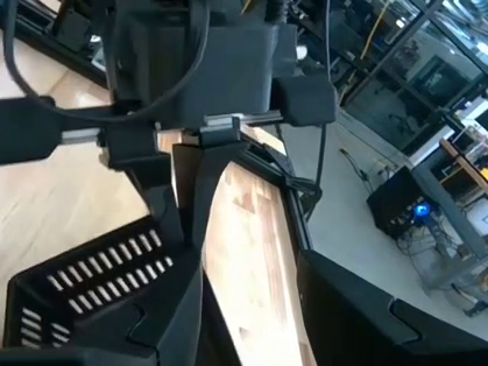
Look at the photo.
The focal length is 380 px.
To centre the basket at (63,291) in a zoomed-in view, which direction should the view window pan, right or left?
Answer:
left
The basket at (63,291) would end up on which side, right or left, if the picture were turned through 360°?
Answer:
left
